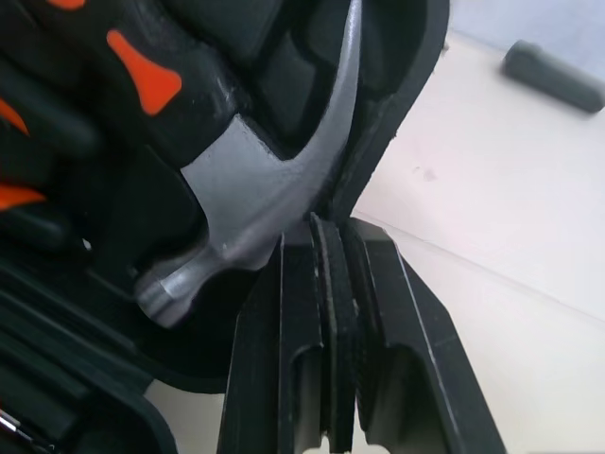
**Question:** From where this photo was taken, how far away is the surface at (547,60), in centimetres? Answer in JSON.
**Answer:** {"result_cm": 44.6}

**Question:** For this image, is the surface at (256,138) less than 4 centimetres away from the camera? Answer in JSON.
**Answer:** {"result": false}

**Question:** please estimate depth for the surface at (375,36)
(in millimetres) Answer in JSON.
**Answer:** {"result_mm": 86}

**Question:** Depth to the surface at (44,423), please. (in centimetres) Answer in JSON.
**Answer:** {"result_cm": 11.7}

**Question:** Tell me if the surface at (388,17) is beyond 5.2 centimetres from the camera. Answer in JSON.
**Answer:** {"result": true}

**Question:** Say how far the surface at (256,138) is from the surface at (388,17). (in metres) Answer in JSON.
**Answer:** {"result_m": 0.042}

